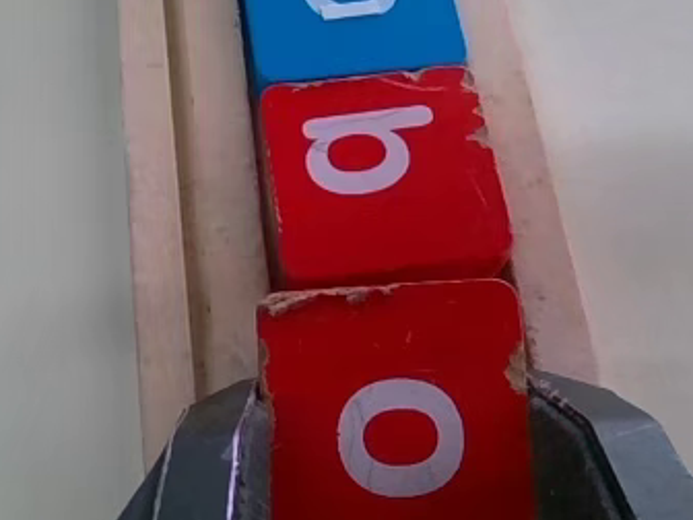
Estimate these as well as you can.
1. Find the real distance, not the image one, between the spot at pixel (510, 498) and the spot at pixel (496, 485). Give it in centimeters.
0.2
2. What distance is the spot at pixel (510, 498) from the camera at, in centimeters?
8.9
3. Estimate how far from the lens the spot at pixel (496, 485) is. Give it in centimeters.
9.0
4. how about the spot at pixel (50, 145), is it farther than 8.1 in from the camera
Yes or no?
No.
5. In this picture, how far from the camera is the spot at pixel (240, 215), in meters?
0.116
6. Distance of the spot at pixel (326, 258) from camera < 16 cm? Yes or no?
Yes.
